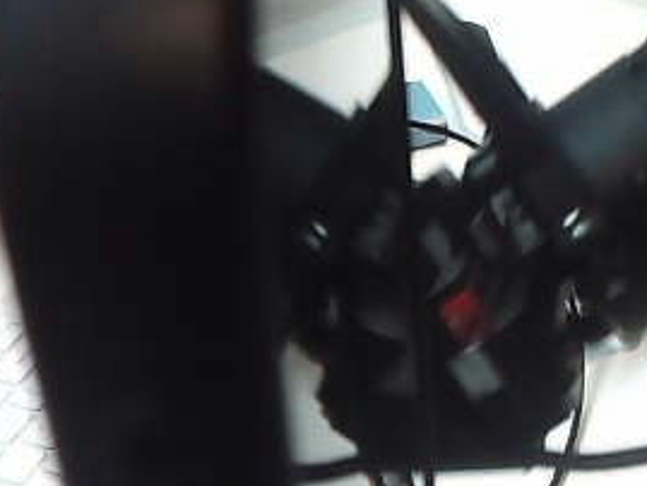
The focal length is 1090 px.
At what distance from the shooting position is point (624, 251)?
0.250m

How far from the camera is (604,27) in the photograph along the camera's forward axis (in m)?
0.731

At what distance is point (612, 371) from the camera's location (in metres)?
0.503

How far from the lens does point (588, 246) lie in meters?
0.250

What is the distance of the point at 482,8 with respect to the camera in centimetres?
76.5

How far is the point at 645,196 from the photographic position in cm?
24.6

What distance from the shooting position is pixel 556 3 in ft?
2.502

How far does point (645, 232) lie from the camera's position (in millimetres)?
248

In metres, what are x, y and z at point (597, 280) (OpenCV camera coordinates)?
(0.064, 0.009, 0.254)

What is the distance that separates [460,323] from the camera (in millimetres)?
243
